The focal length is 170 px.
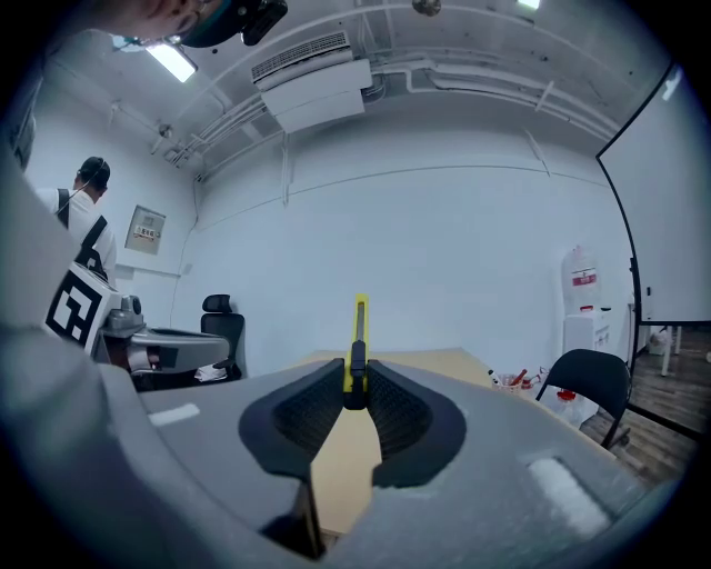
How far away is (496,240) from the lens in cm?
93.5

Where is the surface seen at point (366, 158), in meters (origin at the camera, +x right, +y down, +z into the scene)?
(0.073, -1.019, 1.236)

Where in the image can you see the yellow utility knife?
(358,339)

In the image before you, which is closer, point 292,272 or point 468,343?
point 468,343

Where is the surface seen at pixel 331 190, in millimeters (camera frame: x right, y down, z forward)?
(-209, -722, 1265)

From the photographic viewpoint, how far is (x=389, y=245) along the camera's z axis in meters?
1.103

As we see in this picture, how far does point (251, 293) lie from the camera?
1.329m

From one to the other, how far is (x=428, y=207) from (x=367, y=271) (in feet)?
2.053

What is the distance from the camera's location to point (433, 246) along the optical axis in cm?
103.4

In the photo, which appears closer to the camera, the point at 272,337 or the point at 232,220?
the point at 272,337

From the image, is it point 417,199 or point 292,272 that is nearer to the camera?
point 417,199

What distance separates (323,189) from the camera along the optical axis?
50.58 inches

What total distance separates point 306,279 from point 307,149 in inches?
52.57

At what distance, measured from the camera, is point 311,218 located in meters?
1.273

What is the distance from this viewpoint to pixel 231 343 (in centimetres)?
119.6

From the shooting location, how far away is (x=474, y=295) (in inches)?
36.91

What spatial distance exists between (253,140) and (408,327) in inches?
100.24

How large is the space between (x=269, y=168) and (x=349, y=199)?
3.530 feet
